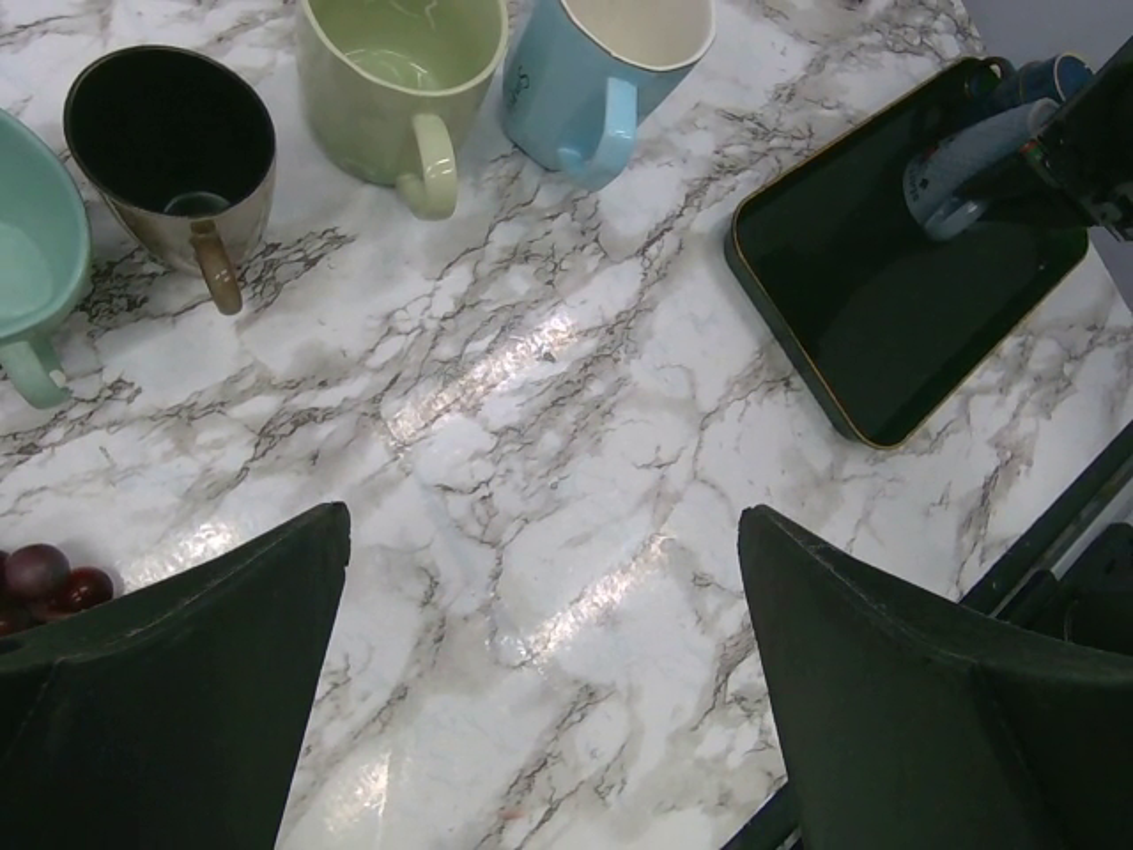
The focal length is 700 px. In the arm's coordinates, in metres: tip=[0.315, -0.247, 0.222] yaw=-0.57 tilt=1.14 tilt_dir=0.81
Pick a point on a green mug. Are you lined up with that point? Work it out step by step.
Green mug: at (45, 231)
Where the gripper would land, going straight down: (403, 561)
Error right in the picture ≈ -0.157 m
Error up in the picture ≈ 0.131 m
Picture right, in the arm's axes = (cos(yaw), sin(yaw)) = (cos(-0.57), sin(-0.57)) = (0.842, -0.540)
Picture up, in the arm's axes = (-sin(yaw), cos(yaw)) = (0.540, 0.842)
Move = error right * picture right + error up * picture up = -0.157 * (0.842, -0.540) + 0.131 * (0.540, 0.842) = (-0.061, 0.195) m
Goal = tip + move = (0.315, -0.247) + (-0.061, 0.195) = (0.254, -0.052) m
Distance to move = sqrt((-0.061)^2 + 0.195^2) = 0.204 m
Lined up (within 0.02 m)? 0.204 >= 0.02, so no
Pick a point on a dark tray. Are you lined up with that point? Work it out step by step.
Dark tray: at (887, 314)
Where the gripper would land, going straight down: (403, 561)
Error right in the picture ≈ 0.316 m
Error up in the picture ≈ 0.168 m
Picture right, in the arm's axes = (cos(yaw), sin(yaw)) = (cos(-0.57), sin(-0.57)) = (0.842, -0.540)
Picture up, in the arm's axes = (-sin(yaw), cos(yaw)) = (0.540, 0.842)
Move = error right * picture right + error up * picture up = 0.316 * (0.842, -0.540) + 0.168 * (0.540, 0.842) = (0.357, -0.029) m
Goal = tip + move = (0.315, -0.247) + (0.357, -0.029) = (0.672, -0.276) m
Distance to move = sqrt(0.357^2 + (-0.029)^2) = 0.358 m
Lined up (within 0.02 m)? 0.358 >= 0.02, so no
